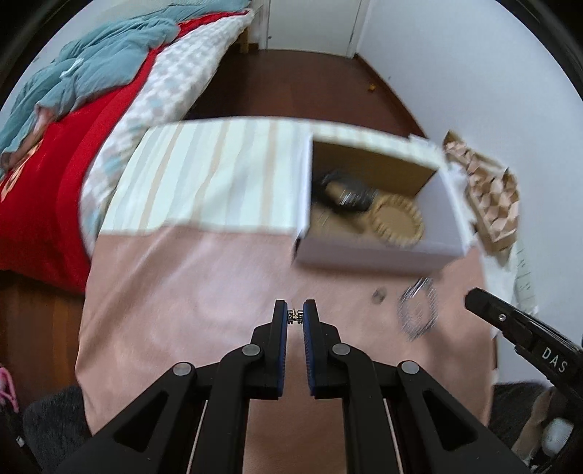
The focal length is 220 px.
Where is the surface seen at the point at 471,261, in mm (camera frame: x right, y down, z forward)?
(277, 21, 266)

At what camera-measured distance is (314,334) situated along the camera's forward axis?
90 mm

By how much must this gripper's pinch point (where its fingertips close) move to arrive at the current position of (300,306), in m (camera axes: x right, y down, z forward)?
(0.007, 0.024, 0.088)

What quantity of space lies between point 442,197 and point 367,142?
0.164 m

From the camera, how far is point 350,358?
0.075 meters

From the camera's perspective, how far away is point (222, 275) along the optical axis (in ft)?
0.727

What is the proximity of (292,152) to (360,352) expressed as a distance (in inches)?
11.01

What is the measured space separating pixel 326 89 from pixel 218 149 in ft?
4.307

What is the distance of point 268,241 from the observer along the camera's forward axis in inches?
9.54

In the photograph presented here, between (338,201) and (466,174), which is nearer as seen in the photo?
(338,201)

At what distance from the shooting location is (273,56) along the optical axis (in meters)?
1.405

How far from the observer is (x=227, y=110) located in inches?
39.16

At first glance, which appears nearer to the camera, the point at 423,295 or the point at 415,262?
the point at 415,262

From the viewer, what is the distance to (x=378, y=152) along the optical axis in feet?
0.748

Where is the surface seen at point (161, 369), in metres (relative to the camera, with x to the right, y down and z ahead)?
(-0.133, 0.123, 0.173)

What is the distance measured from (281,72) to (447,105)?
3.727ft

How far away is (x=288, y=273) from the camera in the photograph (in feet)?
0.756

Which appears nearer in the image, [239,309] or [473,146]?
[239,309]

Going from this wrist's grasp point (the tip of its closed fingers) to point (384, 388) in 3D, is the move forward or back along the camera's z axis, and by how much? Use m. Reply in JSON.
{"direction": "back", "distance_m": 0.066}

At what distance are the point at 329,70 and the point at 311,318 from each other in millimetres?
1946

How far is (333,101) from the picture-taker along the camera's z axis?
44.60 inches

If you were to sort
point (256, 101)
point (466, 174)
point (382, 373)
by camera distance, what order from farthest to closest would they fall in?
point (256, 101)
point (466, 174)
point (382, 373)

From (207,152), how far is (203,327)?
235mm

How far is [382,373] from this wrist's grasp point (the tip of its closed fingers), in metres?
0.070

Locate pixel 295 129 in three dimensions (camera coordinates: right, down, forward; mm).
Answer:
(4, -186, 318)

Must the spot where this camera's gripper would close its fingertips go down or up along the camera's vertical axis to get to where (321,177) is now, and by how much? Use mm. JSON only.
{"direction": "up", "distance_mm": 110}

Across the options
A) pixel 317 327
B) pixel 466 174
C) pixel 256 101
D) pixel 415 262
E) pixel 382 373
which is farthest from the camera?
pixel 256 101
